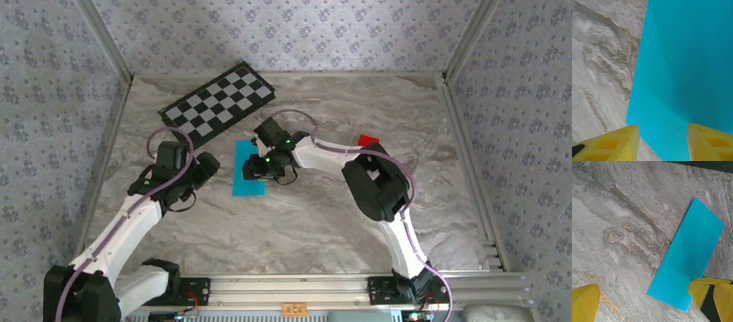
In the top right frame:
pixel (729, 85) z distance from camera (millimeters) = 76
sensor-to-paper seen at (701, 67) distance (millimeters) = 85
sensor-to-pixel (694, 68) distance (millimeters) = 88
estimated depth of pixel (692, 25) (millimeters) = 84
